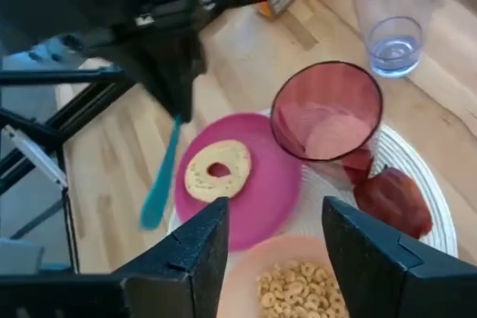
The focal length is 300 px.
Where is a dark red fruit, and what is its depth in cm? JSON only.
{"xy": [392, 202], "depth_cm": 28.0}
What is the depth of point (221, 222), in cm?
8.6
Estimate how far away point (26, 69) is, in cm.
54.8
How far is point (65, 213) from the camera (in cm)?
57.2
